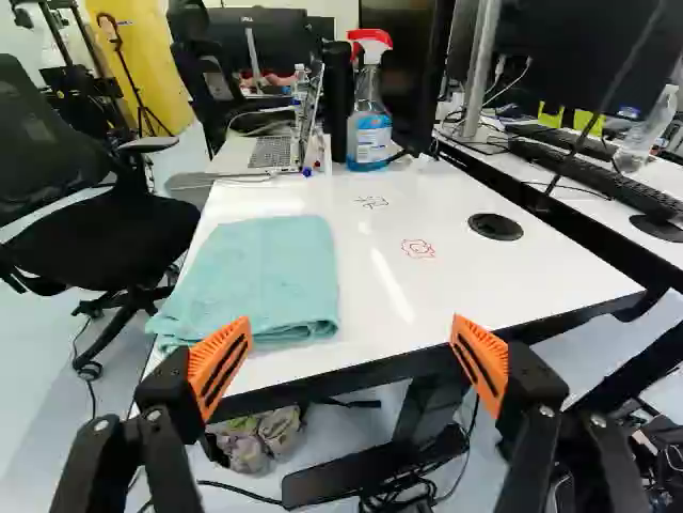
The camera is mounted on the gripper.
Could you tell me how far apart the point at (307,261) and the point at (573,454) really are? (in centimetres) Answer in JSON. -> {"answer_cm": 29.9}
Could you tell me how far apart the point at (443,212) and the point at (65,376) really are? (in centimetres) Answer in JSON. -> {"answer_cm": 157.8}
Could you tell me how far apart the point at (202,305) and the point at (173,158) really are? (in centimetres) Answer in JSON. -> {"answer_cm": 368.5}
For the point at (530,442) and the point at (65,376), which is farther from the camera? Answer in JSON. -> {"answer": "point at (65,376)"}
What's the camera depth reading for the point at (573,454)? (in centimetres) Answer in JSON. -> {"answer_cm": 10.3}
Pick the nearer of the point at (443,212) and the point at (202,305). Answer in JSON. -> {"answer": "point at (202,305)"}
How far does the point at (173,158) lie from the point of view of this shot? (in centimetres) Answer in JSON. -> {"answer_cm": 306.4}
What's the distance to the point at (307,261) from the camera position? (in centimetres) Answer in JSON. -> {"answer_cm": 34.6}
